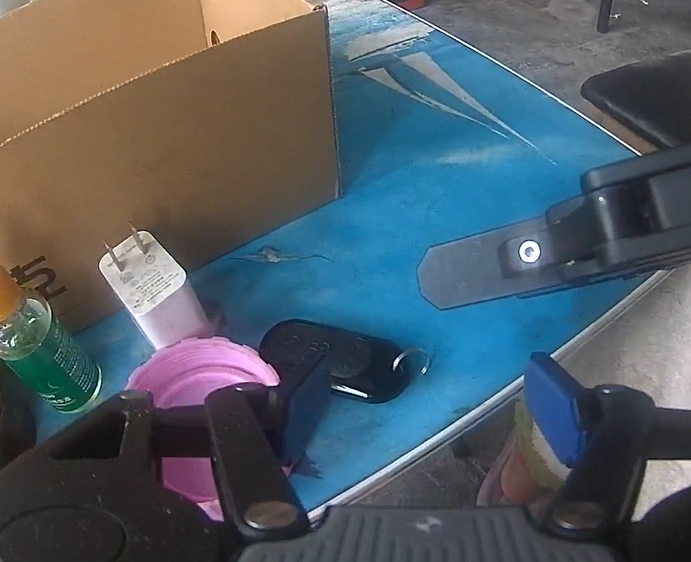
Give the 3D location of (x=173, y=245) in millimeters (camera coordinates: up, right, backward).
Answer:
(16, -86, -251)

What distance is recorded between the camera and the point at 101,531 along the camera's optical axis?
5.6 cm

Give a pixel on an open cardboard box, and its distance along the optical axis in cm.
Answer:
(108,113), 18.5 cm

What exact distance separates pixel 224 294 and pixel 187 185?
0.060 meters

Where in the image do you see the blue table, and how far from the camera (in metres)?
(457, 155), 0.317 metres

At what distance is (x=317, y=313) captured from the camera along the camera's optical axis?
0.250 metres

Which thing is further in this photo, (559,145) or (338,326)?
(559,145)

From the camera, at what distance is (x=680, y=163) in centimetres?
7.9

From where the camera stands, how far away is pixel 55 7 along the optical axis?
1.003ft

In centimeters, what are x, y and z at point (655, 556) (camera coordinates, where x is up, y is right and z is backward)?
(-3.4, 3.4, -4.7)

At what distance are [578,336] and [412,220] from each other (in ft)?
0.362

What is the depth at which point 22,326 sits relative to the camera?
0.182 meters

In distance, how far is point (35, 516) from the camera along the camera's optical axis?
57mm

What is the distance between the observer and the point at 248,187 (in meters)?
0.254

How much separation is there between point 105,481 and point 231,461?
20 millimetres

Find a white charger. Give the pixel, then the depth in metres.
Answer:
[150, 288], 0.204 metres

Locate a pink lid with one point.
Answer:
[198,386]

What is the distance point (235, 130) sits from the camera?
22.6cm

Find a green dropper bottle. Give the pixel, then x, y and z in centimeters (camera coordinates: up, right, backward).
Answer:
[38,344], at (-2.8, -12.8, -18.8)

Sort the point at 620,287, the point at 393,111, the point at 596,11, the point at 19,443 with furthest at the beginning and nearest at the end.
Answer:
the point at 596,11 > the point at 393,111 > the point at 620,287 > the point at 19,443

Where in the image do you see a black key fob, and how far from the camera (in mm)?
(345, 358), 217 mm

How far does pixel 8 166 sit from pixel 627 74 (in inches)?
22.31

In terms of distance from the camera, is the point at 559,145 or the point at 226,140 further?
the point at 559,145
